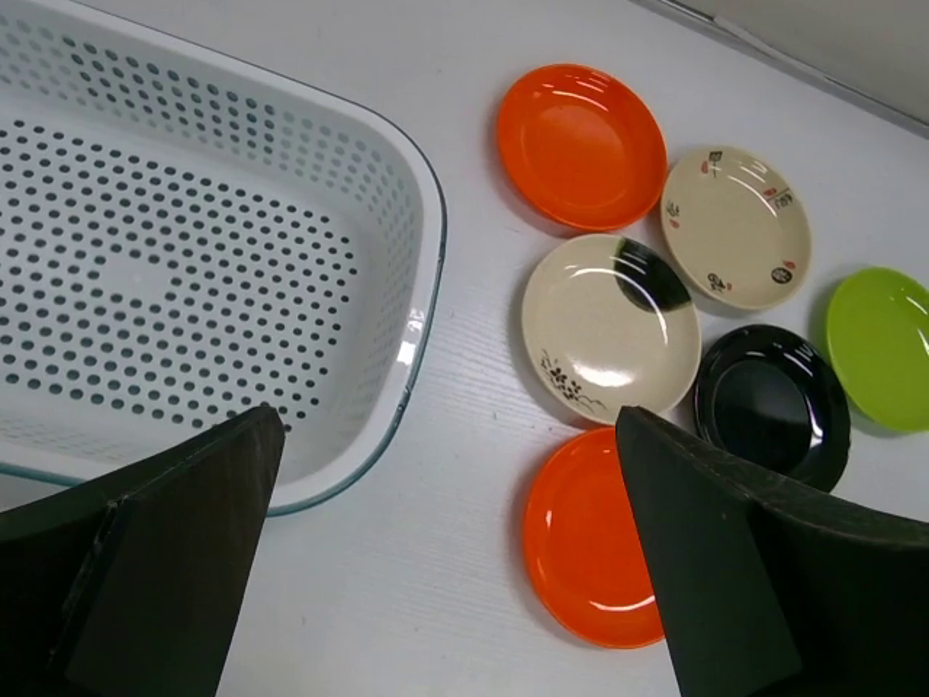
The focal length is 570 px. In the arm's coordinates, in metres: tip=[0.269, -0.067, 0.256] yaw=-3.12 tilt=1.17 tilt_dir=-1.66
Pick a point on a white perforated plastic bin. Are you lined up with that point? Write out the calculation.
White perforated plastic bin: pixel (224, 233)
Going straight down, the gripper lands at: (368, 474)
Offset right in the picture: about -0.106 m
Offset up in the picture: about 0.159 m
Picture right, in the arm's axes = (cos(yaw), sin(yaw)) = (cos(-3.12), sin(-3.12)) = (-1.000, -0.022)
Picture up, in the arm's axes = (-sin(yaw), cos(yaw)) = (0.022, -1.000)
Move = offset right * picture right + offset up * picture up = -0.106 * (-1.000, -0.022) + 0.159 * (0.022, -1.000) = (0.109, -0.157) m
Goal = tip + move = (0.269, -0.067) + (0.109, -0.157) = (0.378, -0.224) m
Length of the move = sqrt(0.109^2 + (-0.157)^2) = 0.191 m
Lined up (within 0.02 m)? 0.191 >= 0.02, so no
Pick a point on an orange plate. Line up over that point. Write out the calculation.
Orange plate: pixel (582, 144)
Going straight down, the gripper lands at: (368, 474)
Offset right in the picture: about 0.164 m
Offset up in the picture: about 0.271 m
Picture right, in the arm's axes = (cos(yaw), sin(yaw)) = (cos(-3.12), sin(-3.12)) = (-1.000, -0.022)
Picture up, in the arm's axes = (-sin(yaw), cos(yaw)) = (0.022, -1.000)
Move = offset right * picture right + offset up * picture up = 0.164 * (-1.000, -0.022) + 0.271 * (0.022, -1.000) = (-0.158, -0.275) m
Goal = tip + move = (0.269, -0.067) + (-0.158, -0.275) = (0.111, -0.342) m
Length of the move = sqrt((-0.158)^2 + (-0.275)^2) = 0.317 m
Lined up already (within 0.02 m)? 0.317 >= 0.02, so no
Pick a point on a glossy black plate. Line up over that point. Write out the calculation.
Glossy black plate: pixel (770, 400)
Going straight down, the gripper lands at: (368, 474)
Offset right in the picture: about 0.323 m
Offset up in the picture: about 0.063 m
Picture right, in the arm's axes = (cos(yaw), sin(yaw)) = (cos(-3.12), sin(-3.12)) = (-1.000, -0.022)
Picture up, in the arm's axes = (-sin(yaw), cos(yaw)) = (0.022, -1.000)
Move = offset right * picture right + offset up * picture up = 0.323 * (-1.000, -0.022) + 0.063 * (0.022, -1.000) = (-0.322, -0.070) m
Goal = tip + move = (0.269, -0.067) + (-0.322, -0.070) = (-0.053, -0.137) m
Length of the move = sqrt((-0.322)^2 + (-0.070)^2) = 0.330 m
Lined up already (within 0.02 m)? 0.330 >= 0.02, so no
